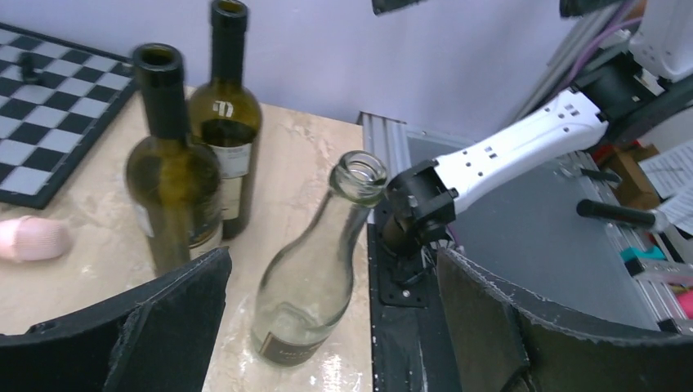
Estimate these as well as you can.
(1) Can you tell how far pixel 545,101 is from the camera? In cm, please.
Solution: 64.3 cm
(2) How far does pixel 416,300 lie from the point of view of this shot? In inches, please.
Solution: 18.9 in
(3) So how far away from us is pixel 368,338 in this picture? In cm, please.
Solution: 44.0 cm
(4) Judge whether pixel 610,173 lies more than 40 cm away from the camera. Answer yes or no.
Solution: Yes
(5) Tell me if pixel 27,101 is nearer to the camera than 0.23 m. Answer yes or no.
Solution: No
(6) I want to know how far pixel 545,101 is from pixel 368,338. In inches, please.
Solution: 20.9 in
